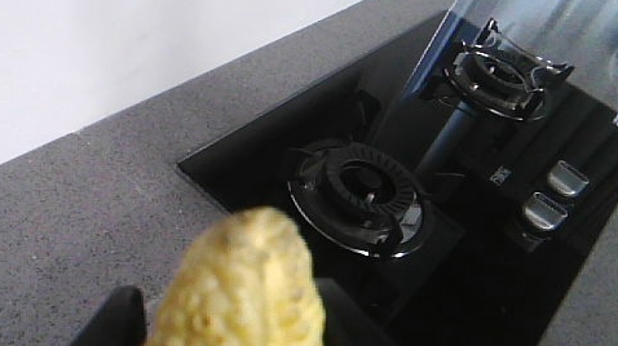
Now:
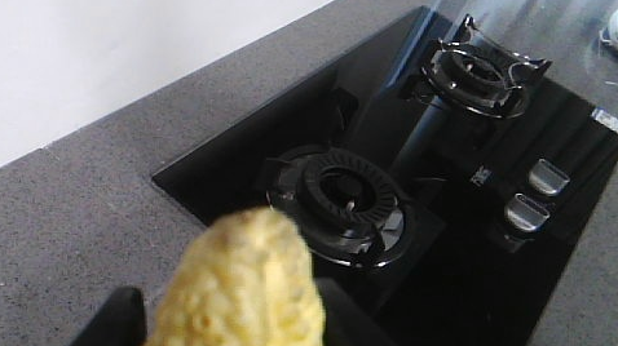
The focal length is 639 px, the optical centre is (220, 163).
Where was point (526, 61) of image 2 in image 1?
[549, 65]
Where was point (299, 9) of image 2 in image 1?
[325, 9]
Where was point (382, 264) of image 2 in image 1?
[399, 254]
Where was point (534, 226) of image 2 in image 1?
[552, 225]
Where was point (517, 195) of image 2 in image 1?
[536, 194]
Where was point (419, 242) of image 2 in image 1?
[437, 236]
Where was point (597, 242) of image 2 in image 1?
[616, 244]
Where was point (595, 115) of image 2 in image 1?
[617, 121]
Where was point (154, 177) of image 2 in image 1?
[180, 164]
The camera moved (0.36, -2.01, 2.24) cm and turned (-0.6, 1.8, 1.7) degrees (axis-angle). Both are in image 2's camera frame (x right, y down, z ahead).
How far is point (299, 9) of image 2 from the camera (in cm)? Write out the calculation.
Match in image 1: (325, 9)
Lens distortion: small
Without the rotation = (325, 9) rotated by (0.6, -1.8, -1.7) degrees = (300, 0)
Disparity in y = 0 - 9 = -9 px, too small to triangulate
Depth by eye ≈ 98.5 cm
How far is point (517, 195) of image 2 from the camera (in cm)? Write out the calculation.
Match in image 1: (536, 194)
Lens distortion: small
Without the rotation = (536, 194) rotated by (0.6, -1.8, -1.7) degrees = (512, 178)
Disparity in y = 178 - 195 = -17 px
Pixels from centre = 178 - 163 = 15 px
Depth = (focal length · move down - pixels from centre · move ahead) / disparity = (639 · (-2.01) - 15 · 2.24) / (-17) = (-1284.39 - 33.6) / (-17) = -1317.99 / (-17) = 77.5 cm
